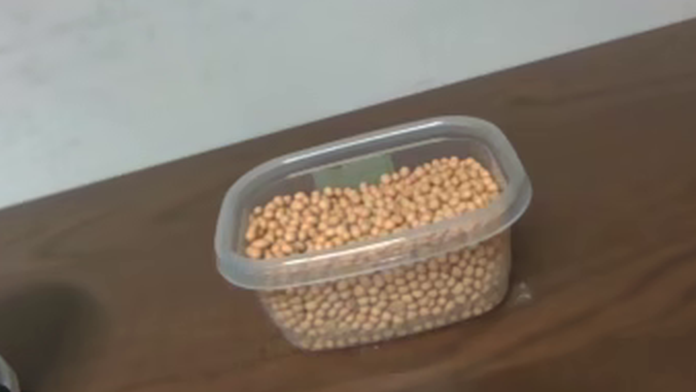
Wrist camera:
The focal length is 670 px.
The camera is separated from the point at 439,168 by 38.1 centimetres.
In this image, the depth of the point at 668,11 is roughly 60.3 centimetres.
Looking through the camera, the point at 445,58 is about 60.1 centimetres away.
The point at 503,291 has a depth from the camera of 34.6 centimetres.
